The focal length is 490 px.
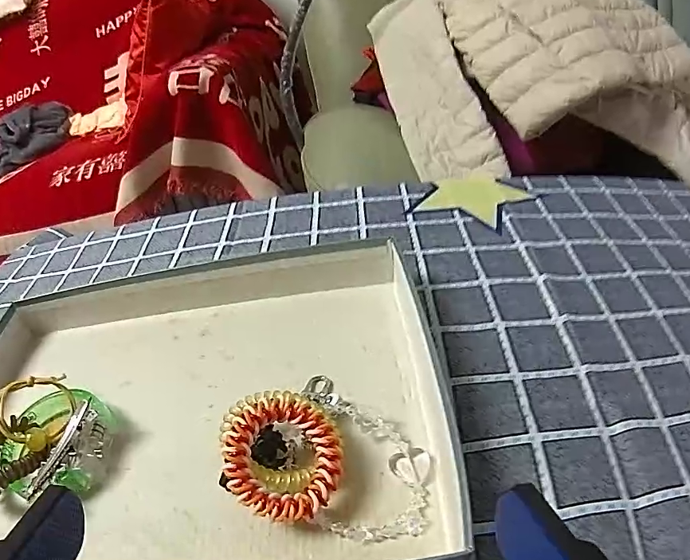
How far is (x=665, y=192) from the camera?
1.376 ft

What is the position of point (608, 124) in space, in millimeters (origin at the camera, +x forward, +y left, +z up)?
(606, -378, 232)

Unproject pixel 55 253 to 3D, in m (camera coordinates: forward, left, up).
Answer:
(0.442, 0.295, 0.036)

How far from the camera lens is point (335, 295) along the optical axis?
324mm

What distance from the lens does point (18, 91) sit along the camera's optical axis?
1.330 metres

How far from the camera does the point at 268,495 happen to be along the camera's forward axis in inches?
7.17

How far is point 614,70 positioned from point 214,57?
760 millimetres

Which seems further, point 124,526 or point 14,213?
point 14,213

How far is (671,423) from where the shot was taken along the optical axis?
8.33 inches

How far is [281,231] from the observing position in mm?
407

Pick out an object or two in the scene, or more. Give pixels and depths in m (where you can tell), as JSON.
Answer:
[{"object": "grid-patterned cloth", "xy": [660, 381], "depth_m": 0.235}, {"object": "orange-and-white spiral coil ring", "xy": [282, 452]}, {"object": "clear beaded bracelet", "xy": [401, 492]}, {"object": "tray", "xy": [449, 436], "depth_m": 0.193}]

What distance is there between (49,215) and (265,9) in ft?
3.035

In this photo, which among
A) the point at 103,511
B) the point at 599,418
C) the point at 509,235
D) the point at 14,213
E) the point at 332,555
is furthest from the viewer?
the point at 14,213

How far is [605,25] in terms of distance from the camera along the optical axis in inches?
21.62

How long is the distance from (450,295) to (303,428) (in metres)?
0.149

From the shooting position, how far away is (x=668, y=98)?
607 mm

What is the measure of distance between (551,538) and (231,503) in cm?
16.3

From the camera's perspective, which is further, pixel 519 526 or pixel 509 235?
pixel 509 235
